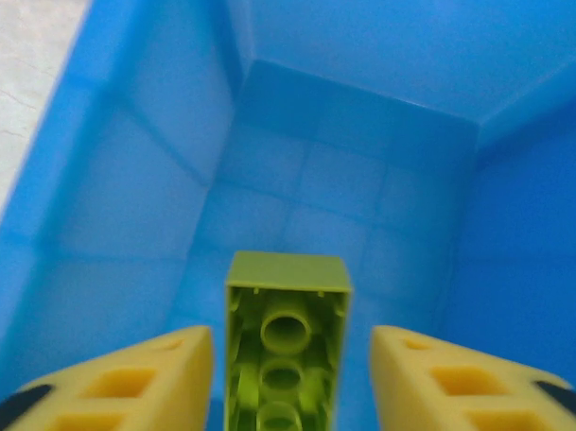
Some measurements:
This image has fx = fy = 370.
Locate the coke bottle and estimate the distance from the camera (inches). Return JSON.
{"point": null, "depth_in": null}
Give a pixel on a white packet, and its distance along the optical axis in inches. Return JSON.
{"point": null, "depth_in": null}
